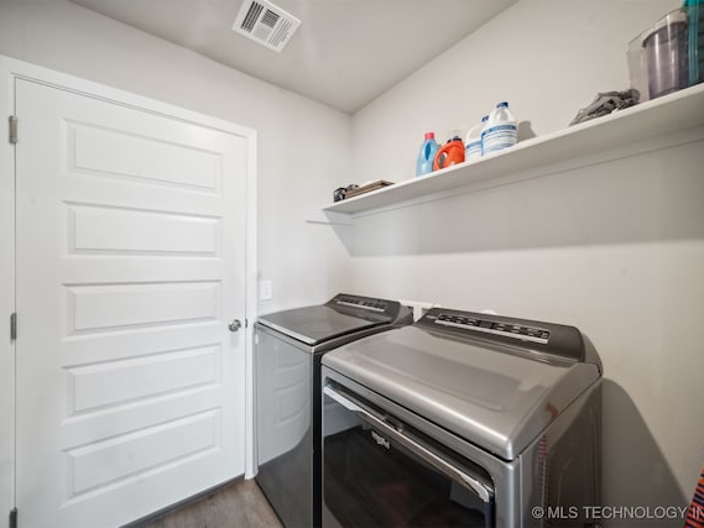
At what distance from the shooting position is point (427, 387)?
78 cm

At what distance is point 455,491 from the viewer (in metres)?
0.67

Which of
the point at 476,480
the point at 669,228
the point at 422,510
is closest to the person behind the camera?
the point at 476,480

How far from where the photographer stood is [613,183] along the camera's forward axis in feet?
3.26

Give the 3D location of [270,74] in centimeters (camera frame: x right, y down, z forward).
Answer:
(-53, -125, 183)

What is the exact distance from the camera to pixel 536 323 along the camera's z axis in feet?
3.69

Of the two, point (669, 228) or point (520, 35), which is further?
point (520, 35)

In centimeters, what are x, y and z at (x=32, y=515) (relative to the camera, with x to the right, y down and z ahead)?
(-139, 110, 126)

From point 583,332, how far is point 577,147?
2.37 feet

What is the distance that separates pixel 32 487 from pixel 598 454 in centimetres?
235

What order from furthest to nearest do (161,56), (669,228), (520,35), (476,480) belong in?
(161,56) → (520,35) → (669,228) → (476,480)

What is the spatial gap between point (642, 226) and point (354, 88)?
72.3 inches

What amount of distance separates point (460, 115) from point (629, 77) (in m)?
0.71

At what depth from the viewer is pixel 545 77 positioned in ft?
3.87

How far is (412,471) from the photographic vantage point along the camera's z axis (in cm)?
78

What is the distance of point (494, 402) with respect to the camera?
0.68 m

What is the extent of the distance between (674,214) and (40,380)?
260 cm

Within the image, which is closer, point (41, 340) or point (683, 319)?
point (683, 319)

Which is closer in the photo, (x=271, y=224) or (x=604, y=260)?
(x=604, y=260)

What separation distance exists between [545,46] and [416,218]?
3.22 ft

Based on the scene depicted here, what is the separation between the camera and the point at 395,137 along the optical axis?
1921mm

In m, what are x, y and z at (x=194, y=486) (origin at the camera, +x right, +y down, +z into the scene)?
(-0.89, 1.28, 1.60)

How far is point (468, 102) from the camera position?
1.48m
